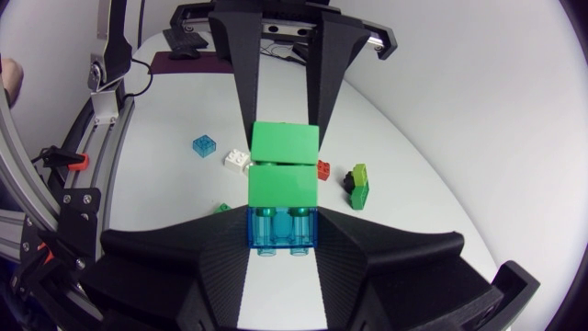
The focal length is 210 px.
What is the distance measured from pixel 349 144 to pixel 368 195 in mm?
165

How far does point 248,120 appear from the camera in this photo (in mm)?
99

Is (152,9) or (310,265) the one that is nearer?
(310,265)

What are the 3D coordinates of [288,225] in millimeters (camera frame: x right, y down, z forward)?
(1, 32, 92)

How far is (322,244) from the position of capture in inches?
3.10

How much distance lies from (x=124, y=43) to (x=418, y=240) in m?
0.44

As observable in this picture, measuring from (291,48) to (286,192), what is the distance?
1293 mm

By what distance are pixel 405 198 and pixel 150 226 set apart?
1.704ft

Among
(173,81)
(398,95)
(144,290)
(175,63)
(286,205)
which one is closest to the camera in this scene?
(144,290)

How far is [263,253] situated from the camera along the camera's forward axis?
9.1 cm

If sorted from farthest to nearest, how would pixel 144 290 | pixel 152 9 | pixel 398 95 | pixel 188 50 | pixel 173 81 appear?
pixel 152 9 → pixel 398 95 → pixel 188 50 → pixel 173 81 → pixel 144 290

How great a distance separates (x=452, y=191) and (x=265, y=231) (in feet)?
2.46

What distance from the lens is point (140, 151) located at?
1.034 feet

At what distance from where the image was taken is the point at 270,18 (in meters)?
0.12

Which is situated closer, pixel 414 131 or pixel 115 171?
pixel 115 171

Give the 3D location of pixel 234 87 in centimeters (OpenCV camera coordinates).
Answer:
(-15.2, -20.0, 58.6)

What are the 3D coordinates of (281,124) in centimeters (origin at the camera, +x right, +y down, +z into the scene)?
(-0.2, -1.4, 9.6)

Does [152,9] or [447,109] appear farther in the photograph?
[152,9]

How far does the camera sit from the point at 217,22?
96mm

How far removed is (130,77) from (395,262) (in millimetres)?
721

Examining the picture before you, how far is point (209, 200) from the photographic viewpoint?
29.7 cm

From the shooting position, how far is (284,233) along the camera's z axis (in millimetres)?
92

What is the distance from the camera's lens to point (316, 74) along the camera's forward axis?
0.11m
